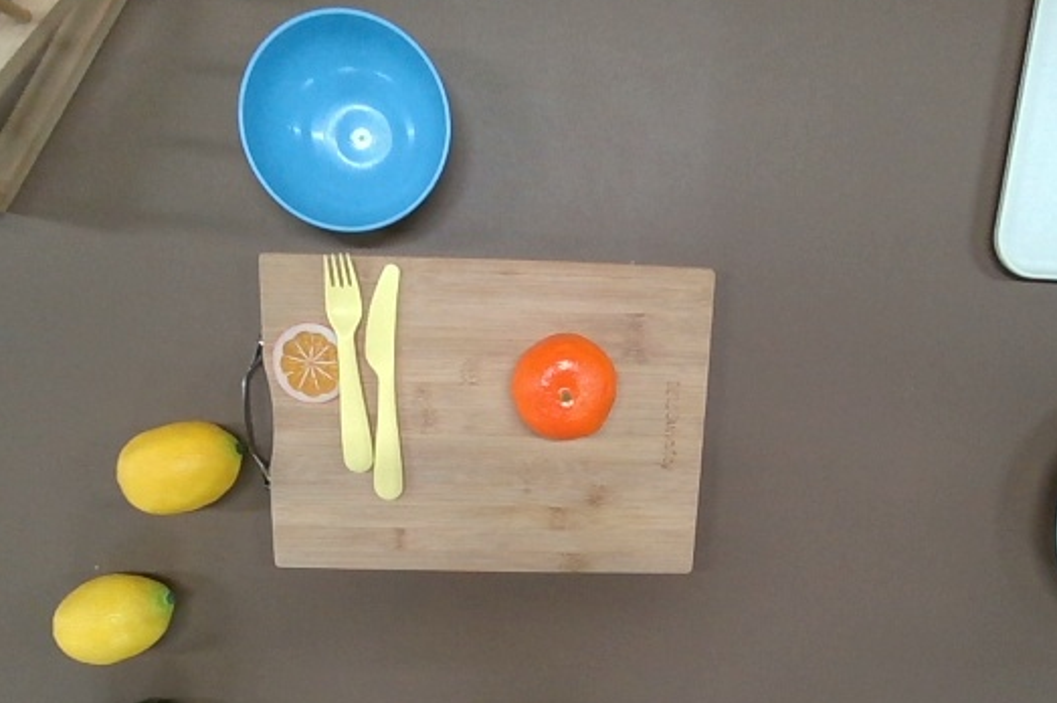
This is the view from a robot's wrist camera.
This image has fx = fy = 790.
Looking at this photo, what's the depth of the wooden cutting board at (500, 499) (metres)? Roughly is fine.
The depth is 0.61m.
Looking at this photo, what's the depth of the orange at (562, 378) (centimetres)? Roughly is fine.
53cm from the camera.
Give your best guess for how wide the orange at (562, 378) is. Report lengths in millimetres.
Something like 73mm.
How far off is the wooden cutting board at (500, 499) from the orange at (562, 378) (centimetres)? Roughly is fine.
Estimated: 12cm.
